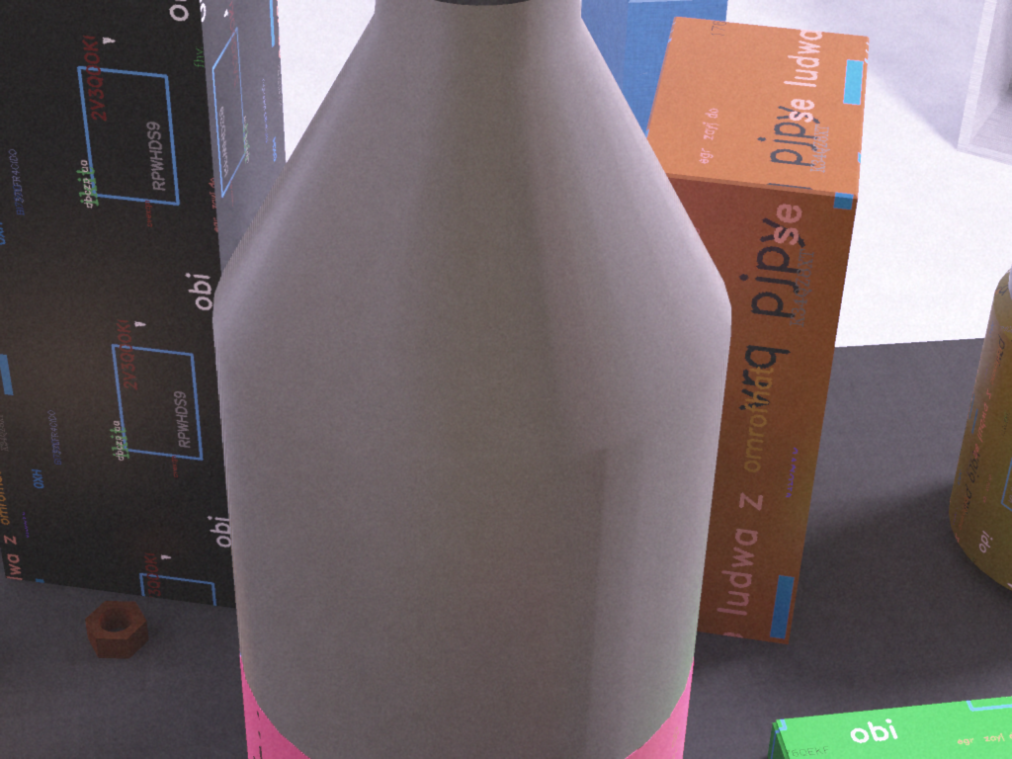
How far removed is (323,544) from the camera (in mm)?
316

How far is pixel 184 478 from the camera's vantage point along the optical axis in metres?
0.572

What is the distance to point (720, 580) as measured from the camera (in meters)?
0.584

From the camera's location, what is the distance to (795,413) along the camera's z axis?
54.2cm

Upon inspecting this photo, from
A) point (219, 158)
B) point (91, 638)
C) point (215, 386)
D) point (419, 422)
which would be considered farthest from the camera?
point (91, 638)

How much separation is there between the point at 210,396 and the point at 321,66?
2084 mm

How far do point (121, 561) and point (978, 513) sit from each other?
266 mm

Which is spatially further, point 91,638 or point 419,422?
point 91,638

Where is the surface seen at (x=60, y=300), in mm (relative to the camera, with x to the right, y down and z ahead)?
(-123, -22, 539)

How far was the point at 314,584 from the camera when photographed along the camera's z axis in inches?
12.72

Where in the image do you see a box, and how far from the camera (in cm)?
(783,270), 51.4 cm

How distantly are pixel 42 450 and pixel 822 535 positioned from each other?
249mm

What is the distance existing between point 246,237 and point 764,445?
257 mm

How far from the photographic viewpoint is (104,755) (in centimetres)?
55.4

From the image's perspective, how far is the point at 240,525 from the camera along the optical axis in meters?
0.337

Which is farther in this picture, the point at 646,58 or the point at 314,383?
the point at 646,58

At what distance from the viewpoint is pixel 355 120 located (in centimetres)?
29.7

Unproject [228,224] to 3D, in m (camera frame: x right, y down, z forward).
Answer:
(-0.075, -0.042, 0.526)
